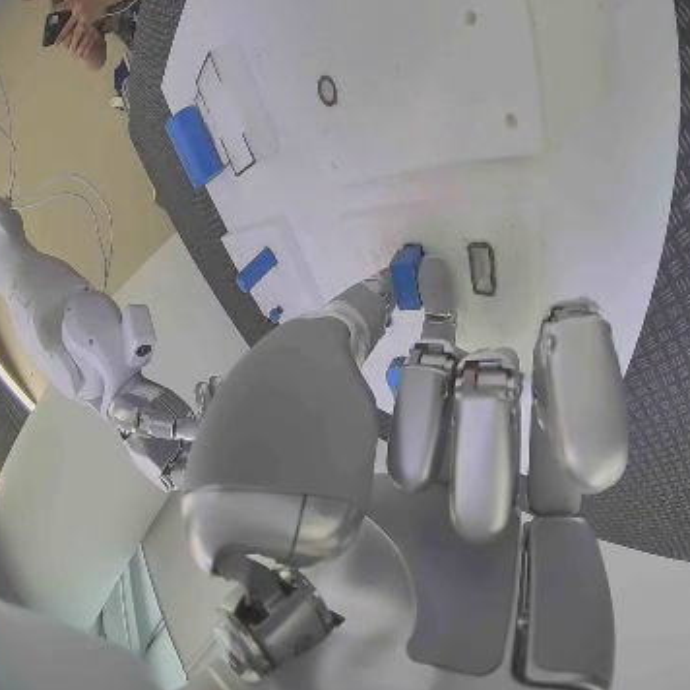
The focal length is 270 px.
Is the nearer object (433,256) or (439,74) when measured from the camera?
(439,74)

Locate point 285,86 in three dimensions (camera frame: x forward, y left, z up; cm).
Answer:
(11.7, 3.6, 11.2)

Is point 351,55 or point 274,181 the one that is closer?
point 351,55

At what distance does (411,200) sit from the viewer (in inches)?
4.42

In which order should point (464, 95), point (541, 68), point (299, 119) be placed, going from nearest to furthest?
1. point (541, 68)
2. point (464, 95)
3. point (299, 119)

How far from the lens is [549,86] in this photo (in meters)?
0.049

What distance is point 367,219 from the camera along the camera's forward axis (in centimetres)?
14.0

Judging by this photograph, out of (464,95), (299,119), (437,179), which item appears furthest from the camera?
(299,119)

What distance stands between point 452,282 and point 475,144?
0.187 ft

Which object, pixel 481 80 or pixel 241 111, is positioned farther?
pixel 241 111

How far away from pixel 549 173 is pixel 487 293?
0.180 ft

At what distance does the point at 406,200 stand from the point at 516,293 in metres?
0.063

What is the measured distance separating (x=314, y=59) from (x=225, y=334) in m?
1.609

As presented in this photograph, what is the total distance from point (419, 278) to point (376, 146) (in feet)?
0.175

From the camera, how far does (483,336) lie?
0.131 metres

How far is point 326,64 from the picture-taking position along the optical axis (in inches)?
3.67

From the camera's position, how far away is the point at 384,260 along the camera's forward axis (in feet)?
0.491

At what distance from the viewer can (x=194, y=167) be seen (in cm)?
19.8

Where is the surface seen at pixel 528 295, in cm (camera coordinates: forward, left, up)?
(9.9, -8.1, 1.7)

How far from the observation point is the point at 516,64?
0.051 meters

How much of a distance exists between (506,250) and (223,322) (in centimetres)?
162.6

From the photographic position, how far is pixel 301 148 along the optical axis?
0.139 meters

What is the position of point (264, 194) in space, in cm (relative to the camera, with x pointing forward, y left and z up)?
(19.9, 6.8, 9.7)
